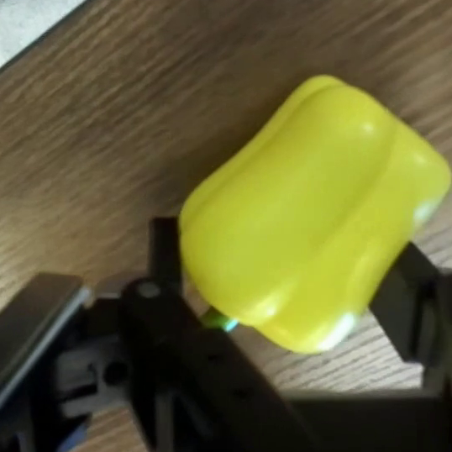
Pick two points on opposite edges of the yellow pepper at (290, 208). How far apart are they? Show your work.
Actual size ≈ 4.6 cm
Edge pixels: (225, 162), (384, 275)
Apparent size = √((384 − 225)² + (275 − 162)²) = 195 px
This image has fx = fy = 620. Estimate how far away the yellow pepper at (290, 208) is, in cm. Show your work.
Depth = focal length × actual size / apparent size = 620 × 4.6 / 195 = 14.6 cm
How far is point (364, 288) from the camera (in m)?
0.142
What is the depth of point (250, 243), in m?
0.141
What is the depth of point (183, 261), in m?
0.148
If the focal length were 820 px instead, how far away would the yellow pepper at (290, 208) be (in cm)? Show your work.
Depth = focal length × actual size / apparent size = 820 × 4.6 / 195 = 19.3 cm
